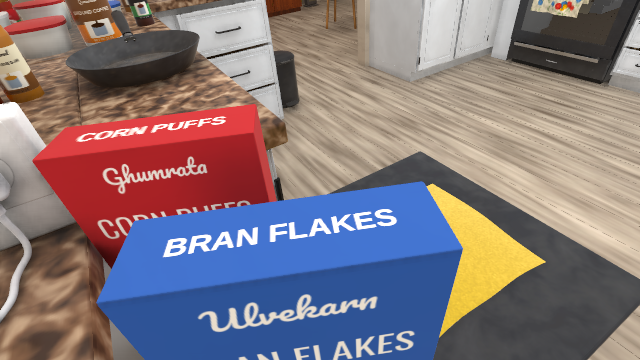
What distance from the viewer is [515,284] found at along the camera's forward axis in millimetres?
455

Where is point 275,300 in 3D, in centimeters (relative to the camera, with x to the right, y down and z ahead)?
(-2.4, 6.5, 18.2)

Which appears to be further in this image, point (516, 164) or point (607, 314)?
point (516, 164)

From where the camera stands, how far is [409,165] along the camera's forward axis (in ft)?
2.255

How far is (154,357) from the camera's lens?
20.3 cm

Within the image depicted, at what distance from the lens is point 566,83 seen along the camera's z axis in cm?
255.5

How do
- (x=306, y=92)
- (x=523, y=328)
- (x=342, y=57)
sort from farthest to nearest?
(x=342, y=57), (x=306, y=92), (x=523, y=328)

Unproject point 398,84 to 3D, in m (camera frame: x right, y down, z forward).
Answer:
(0.655, -0.796, 2.793)

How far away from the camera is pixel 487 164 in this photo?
1.841 m

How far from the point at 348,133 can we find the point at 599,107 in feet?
5.515

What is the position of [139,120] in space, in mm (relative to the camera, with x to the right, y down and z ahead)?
(-178, -59, 330)

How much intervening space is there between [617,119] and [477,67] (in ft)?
3.776

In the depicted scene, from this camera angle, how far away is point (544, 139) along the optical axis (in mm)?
1987

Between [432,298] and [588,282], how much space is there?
0.391 meters

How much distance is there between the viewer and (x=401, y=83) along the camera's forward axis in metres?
2.805

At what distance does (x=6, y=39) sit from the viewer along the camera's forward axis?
62.6 cm

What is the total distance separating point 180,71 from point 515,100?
2412 mm

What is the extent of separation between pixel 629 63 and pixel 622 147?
849mm

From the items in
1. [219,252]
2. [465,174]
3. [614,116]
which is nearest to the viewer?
[219,252]

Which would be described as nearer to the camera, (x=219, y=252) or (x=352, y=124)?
(x=219, y=252)

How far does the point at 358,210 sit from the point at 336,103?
2.476 metres

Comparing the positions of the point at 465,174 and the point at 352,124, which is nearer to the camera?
the point at 465,174

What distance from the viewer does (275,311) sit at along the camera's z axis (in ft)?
0.617
